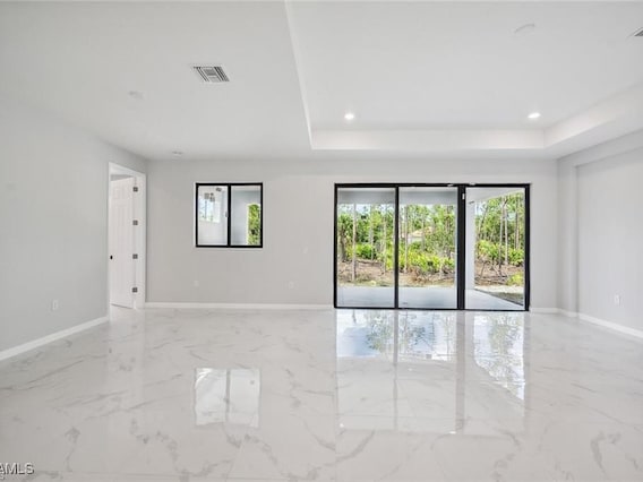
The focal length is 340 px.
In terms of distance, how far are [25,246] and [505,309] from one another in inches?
272

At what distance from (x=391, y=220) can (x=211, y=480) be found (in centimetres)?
496

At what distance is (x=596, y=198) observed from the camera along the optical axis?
5.13 meters

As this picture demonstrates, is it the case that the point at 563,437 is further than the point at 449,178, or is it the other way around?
the point at 449,178

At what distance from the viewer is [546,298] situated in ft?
19.1

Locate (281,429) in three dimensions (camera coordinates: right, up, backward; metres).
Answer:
(-0.26, -1.20, -2.15)

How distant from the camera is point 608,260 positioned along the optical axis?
4919 mm

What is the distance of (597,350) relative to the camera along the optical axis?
3.84 metres

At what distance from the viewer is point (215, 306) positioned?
19.6 feet

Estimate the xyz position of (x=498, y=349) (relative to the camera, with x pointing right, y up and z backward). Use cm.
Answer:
(200, -122, -385)

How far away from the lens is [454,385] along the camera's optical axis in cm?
286

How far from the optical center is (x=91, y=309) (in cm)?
461

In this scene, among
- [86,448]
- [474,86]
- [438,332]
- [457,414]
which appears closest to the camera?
[86,448]

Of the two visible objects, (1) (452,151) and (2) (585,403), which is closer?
(2) (585,403)

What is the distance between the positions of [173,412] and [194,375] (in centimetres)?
67

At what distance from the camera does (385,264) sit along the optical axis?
20.0 feet

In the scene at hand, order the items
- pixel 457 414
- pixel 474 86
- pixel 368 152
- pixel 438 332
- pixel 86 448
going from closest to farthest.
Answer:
pixel 86 448
pixel 457 414
pixel 474 86
pixel 438 332
pixel 368 152

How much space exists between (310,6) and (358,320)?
4.02m

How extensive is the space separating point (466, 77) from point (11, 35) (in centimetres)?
386

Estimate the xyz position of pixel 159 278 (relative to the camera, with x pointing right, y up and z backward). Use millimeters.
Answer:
(-2901, -676, -6005)

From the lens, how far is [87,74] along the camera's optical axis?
2.91 metres

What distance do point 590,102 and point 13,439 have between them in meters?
6.18
